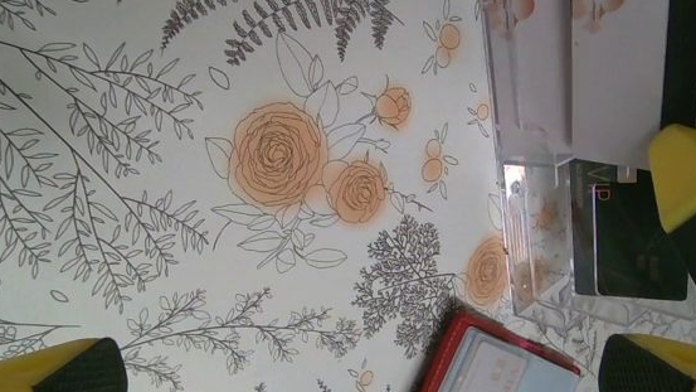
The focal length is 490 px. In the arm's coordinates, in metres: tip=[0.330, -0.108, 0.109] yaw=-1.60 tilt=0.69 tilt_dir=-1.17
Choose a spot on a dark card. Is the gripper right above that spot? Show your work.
Dark card: at (624, 242)
Going straight down, the gripper lands at: (193, 241)
Gap right in the image ≈ 0.208 m
Gap up in the image ≈ -0.031 m
Image right, in the arm's axes = (cos(yaw), sin(yaw)) = (cos(-1.60), sin(-1.60)) = (-0.029, -1.000)
Image up, in the arm's axes = (-sin(yaw), cos(yaw)) = (1.000, -0.029)
Move = gap right × image right + gap up × image up = 0.208 × (-0.029, -1.000) + (-0.031) × (1.000, -0.029) = (-0.037, -0.207) m
Target = tip + move = (0.330, -0.108) + (-0.037, -0.207) = (0.293, -0.315) m
Length of the move = √((-0.037)² + (-0.207)²) = 0.210 m
Lined up (within 0.02 m)? 0.210 ≥ 0.02, so no
